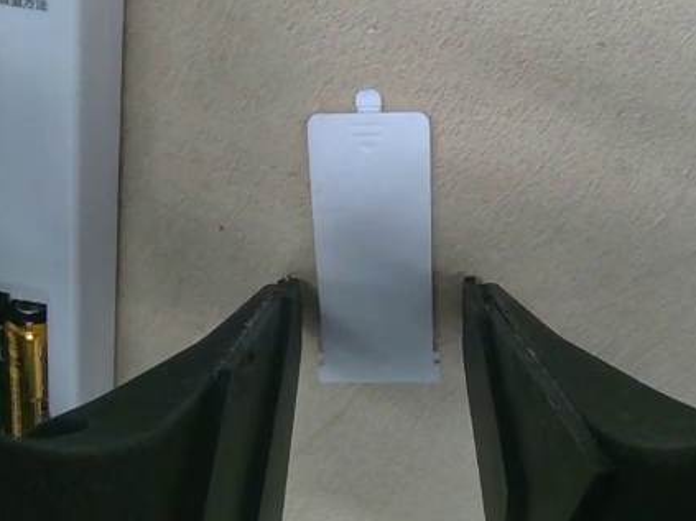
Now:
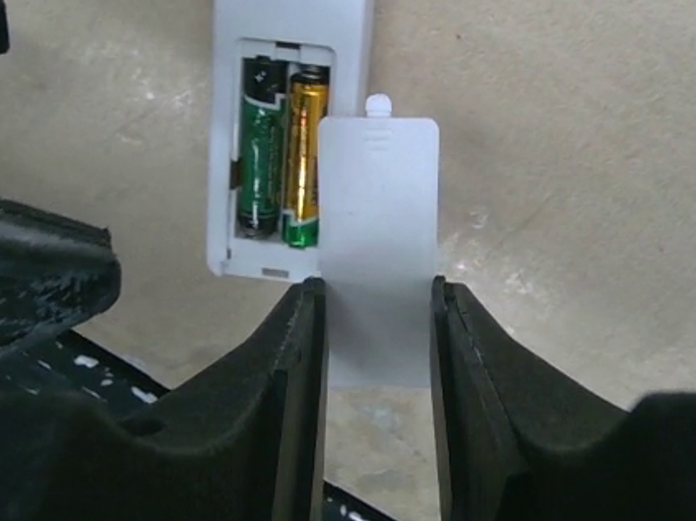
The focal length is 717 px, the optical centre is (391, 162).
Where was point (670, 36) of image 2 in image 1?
[469, 211]
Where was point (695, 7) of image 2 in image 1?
[494, 177]
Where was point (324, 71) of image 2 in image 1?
[41, 308]
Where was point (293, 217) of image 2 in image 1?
hidden
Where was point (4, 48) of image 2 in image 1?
moved
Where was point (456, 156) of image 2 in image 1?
hidden
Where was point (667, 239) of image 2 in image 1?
hidden
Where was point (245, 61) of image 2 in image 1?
out of view
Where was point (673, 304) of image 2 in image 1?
hidden
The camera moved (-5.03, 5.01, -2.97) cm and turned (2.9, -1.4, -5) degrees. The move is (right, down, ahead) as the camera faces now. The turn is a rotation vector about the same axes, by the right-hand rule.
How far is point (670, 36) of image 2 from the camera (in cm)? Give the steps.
Match in image 1: (469, 211)
Lens distortion: small
Corrected for the turn = (469, 211) rotated by (-2.9, 1.4, 5) degrees = (481, 255)
Shift in y = 255 - 36 = 219 px
Pixels from centre = 255 - 162 = 93 px
Depth = (focal length · move down - pixels from centre · move ahead) / shift = (717 · 5.01 - 93 · (-2.97)) / 219 = (3592.17 - (-276.21)) / 219 = 3868.38 / 219 = 17.7 cm
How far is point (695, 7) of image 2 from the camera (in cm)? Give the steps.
Match in image 1: (494, 177)
Lens distortion: small
Corrected for the turn = (494, 177) rotated by (-2.9, 1.4, 5) degrees = (509, 223)
Shift in y = 223 - 7 = 216 px
Pixels from centre = 223 - 162 = 61 px
Depth = (focal length · move down - pixels from centre · move ahead) / shift = (717 · 5.01 - 61 · (-2.97)) / 216 = (3592.17 - (-181.17)) / 216 = 3773.34 / 216 = 17.5 cm
